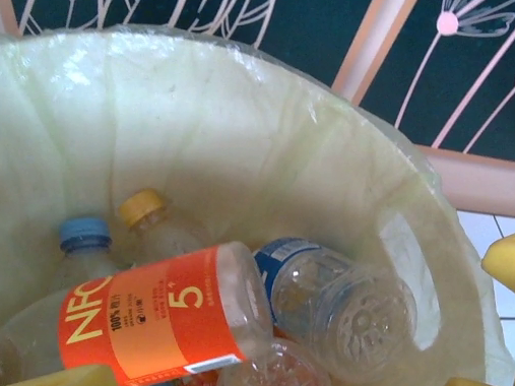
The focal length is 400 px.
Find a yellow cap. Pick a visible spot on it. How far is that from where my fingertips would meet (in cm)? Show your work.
Where the fingertips would meet: at (314, 385), depth ≈ 9.4 cm
Yellow cap: at (143, 206), depth ≈ 29.5 cm
Ahead = object depth - fingertip depth = 29.5 - 9.4 = 20.1 cm
Right of the fingertips ≈ -12.3 cm
Down from the fingertips ≈ -5.8 cm
Total distance = √(ahead² + right² + down²) = √(20.1² + (-12.3)² + (-5.8)²) = 24.3 cm
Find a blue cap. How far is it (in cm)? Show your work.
Position in the image: (83, 234)
Edge pixels: (82, 218), (86, 250)
Span in the image = √((86 - 82)² + (250 - 218)²) = 32 px
Physical span ≈ 2.3 cm
Depth = focal length · physical span / span in the image = 400 · 2.3 / 32 = 28.7 cm
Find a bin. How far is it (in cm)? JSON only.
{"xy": [292, 126], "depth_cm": 26.3}
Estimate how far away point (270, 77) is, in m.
0.242
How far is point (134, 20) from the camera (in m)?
0.369
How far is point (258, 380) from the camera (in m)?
0.200
